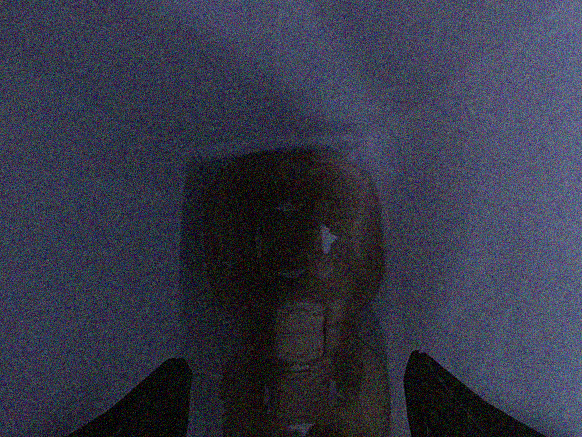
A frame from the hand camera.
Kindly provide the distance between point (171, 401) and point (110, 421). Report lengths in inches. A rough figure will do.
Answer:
Best guess: 1 in.
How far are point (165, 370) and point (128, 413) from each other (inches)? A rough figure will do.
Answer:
My estimate is 1 in.
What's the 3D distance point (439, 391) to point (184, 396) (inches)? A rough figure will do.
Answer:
I'd say 3 in.
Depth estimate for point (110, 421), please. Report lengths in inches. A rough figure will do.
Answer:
About 2 in.
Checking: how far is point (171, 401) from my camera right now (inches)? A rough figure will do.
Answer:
Its depth is about 3 in.
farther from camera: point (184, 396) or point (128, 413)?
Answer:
Point (184, 396) is more distant.
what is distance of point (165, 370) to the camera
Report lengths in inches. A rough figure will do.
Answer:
It's 3 in away.
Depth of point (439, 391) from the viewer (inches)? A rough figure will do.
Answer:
It's 3 in away.
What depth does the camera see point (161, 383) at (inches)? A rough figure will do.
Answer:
Depth: 3 in.
